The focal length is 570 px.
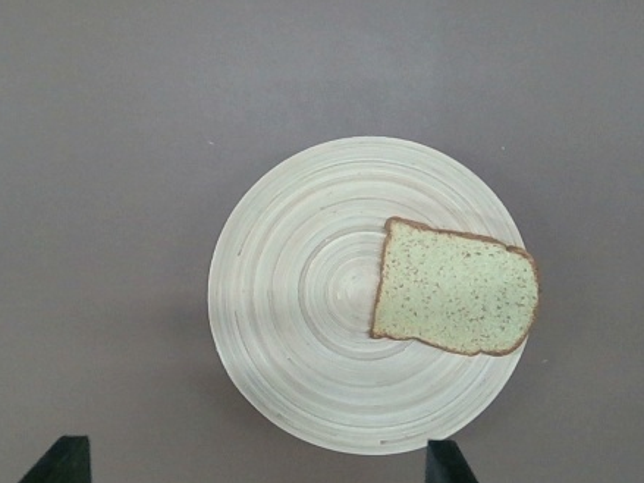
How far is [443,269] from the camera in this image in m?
0.519

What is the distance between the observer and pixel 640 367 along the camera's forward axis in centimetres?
56.9

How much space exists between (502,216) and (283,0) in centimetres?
28.5

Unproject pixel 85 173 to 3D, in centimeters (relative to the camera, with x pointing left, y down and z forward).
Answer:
(23.3, -6.7, 54.9)

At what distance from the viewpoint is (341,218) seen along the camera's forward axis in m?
0.540

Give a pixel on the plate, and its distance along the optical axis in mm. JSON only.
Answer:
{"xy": [292, 303], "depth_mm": 552}

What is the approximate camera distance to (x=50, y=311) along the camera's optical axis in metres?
0.564

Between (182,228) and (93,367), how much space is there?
0.172 metres

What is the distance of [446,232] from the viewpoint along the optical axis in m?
0.516

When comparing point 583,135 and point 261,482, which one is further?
point 261,482

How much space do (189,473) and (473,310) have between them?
33.2 cm

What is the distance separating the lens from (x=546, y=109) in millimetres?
543

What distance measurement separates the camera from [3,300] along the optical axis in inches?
22.14

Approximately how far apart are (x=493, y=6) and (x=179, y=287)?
403 millimetres

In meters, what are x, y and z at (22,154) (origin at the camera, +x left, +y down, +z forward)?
(0.297, -0.086, 0.547)

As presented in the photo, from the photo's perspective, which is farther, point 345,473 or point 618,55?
point 345,473

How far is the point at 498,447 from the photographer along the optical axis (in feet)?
1.906
